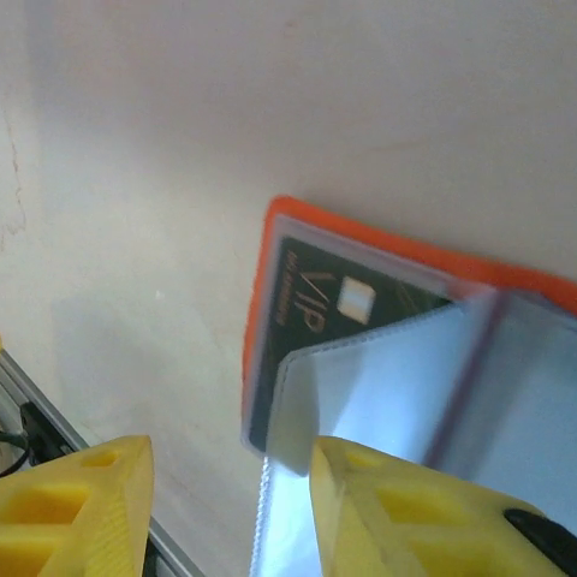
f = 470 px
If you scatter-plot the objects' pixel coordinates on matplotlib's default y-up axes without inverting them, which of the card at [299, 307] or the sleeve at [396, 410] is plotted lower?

The card.

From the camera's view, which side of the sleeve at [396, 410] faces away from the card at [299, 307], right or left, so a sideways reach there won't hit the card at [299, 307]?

Right.

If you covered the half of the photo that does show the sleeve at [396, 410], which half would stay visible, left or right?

Left.

